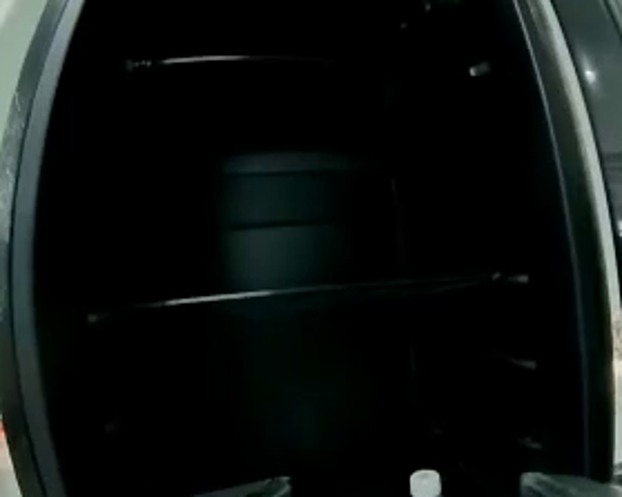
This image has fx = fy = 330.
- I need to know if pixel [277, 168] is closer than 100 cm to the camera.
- yes
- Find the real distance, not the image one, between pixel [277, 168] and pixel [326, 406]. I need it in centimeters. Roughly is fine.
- Around 35 cm.
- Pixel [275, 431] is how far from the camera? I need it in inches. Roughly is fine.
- The camera is 17 in from pixel [275, 431].
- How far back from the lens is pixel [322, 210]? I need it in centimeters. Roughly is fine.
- Approximately 50 cm.
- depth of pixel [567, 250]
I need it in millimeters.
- Around 184 mm.
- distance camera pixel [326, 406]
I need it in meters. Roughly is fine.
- Its depth is about 0.45 m.
